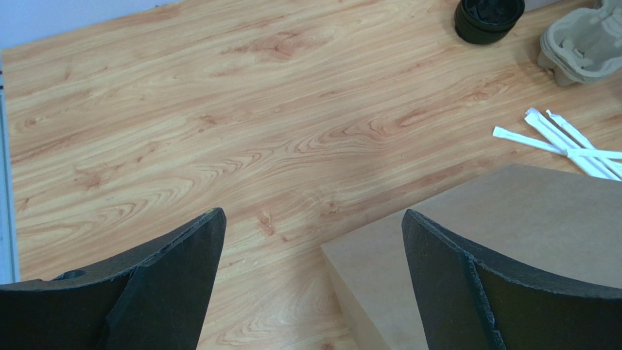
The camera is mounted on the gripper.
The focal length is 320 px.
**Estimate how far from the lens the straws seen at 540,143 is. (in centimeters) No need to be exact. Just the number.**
46

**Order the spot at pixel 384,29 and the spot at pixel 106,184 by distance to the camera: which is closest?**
spot at pixel 106,184

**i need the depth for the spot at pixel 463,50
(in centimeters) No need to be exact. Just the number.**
51

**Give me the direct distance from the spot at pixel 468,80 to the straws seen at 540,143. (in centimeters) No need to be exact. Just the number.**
14

